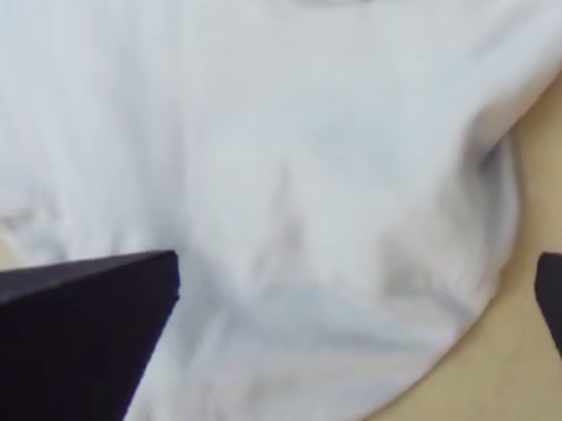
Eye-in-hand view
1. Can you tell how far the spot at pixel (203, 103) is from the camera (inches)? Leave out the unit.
9.6
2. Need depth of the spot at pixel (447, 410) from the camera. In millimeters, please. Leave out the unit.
200
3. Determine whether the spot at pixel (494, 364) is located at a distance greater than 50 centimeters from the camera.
no
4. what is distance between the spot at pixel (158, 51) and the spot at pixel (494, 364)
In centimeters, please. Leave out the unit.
19.5
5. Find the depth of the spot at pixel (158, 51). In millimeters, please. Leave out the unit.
255
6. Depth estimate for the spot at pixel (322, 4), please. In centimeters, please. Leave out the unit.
22.8
